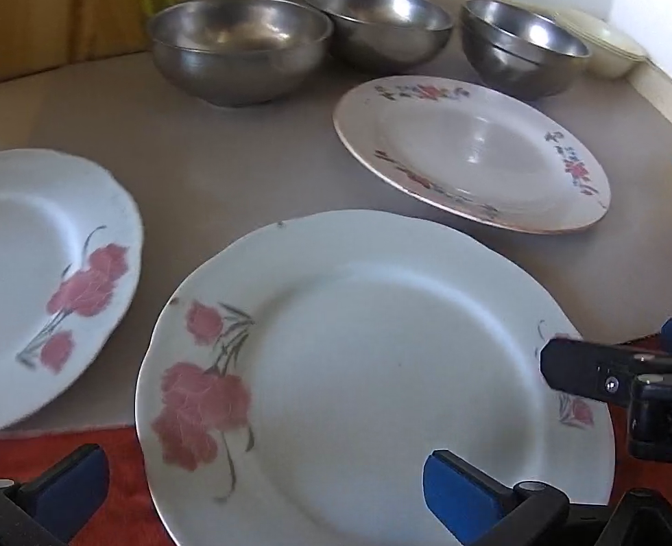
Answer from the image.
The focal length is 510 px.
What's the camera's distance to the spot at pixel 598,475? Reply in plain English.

Roughly 6.5 inches.

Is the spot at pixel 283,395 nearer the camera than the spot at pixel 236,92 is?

yes

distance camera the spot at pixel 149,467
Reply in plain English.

5.7 inches or so.

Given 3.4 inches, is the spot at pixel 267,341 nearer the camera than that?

no

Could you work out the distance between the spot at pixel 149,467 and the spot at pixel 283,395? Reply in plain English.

I'd say 2.2 inches.

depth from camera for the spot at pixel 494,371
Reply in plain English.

Somewhere near 7.8 inches.

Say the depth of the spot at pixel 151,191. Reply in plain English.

Its depth is about 10.0 inches.

